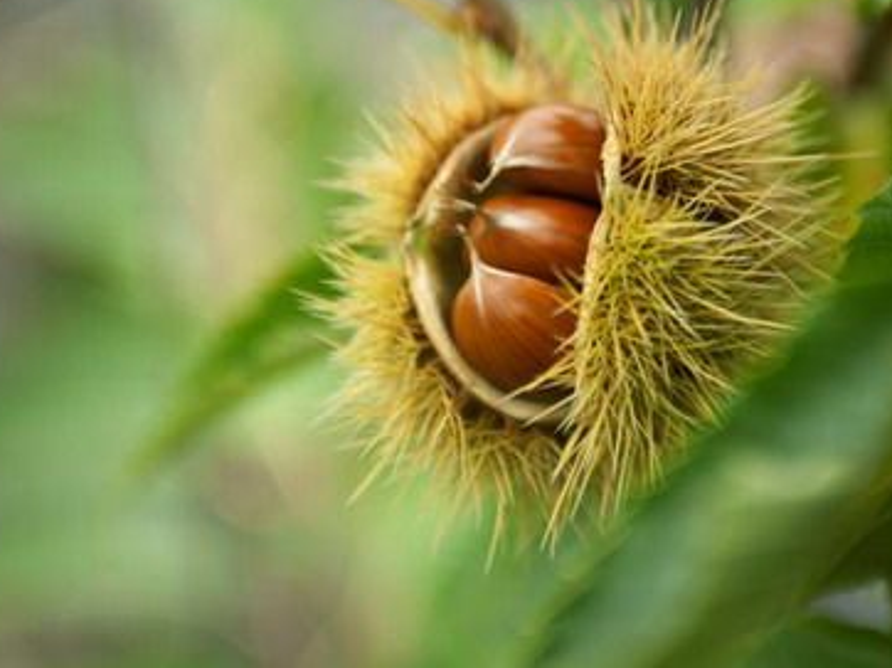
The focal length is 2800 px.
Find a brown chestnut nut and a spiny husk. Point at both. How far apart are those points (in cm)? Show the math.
Brown chestnut nut: at (508, 326), depth ≈ 38.3 cm
Spiny husk: at (632, 299), depth ≈ 37.7 cm
Difference in the image plane ≈ 1.7 cm
Depth difference = 38.3 − 37.7 = 0.6 cm
Total distance = √(difference in the image plane² + depth difference²) = √(1.7² + 0.6²) = 1.8 cm
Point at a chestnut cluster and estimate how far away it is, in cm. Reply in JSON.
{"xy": [528, 242], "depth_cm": 38.7}
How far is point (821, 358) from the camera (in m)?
0.297
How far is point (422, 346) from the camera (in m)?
0.403
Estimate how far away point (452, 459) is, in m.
0.397
